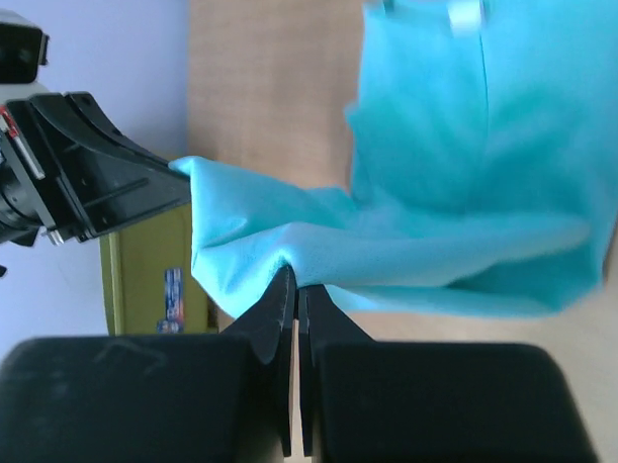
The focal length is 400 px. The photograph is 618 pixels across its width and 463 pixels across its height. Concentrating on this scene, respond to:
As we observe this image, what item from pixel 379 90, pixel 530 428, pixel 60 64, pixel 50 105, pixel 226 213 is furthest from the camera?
pixel 60 64

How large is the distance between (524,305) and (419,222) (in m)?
0.090

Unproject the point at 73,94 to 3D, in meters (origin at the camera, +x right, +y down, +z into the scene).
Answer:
(-0.171, -0.099, 0.282)

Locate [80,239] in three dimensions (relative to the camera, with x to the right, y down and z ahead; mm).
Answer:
(-164, 5, 282)

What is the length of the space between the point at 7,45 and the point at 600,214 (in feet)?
1.255

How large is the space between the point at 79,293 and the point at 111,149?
2.162 ft

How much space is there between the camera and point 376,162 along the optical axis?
35.1 centimetres

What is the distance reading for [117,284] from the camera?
1.886ft

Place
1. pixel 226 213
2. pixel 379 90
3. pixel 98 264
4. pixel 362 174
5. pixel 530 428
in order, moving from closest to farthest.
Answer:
1. pixel 530 428
2. pixel 226 213
3. pixel 379 90
4. pixel 362 174
5. pixel 98 264

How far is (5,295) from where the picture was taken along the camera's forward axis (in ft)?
2.376

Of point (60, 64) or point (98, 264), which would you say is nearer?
point (60, 64)

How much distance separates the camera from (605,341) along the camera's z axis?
0.751ft

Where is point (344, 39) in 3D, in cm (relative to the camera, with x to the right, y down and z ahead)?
(3.4, -18.3, 37.5)

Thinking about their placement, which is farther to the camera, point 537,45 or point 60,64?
point 60,64

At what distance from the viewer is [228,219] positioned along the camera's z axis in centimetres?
19.6

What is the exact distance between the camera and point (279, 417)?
6.0 centimetres

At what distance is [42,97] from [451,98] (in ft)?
0.922

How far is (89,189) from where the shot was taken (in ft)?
0.904

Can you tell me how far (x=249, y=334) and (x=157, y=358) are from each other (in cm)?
5.1

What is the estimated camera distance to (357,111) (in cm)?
35.8

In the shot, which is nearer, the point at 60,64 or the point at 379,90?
the point at 379,90

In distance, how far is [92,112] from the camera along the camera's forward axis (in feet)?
0.938

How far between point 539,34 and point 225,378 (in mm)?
275
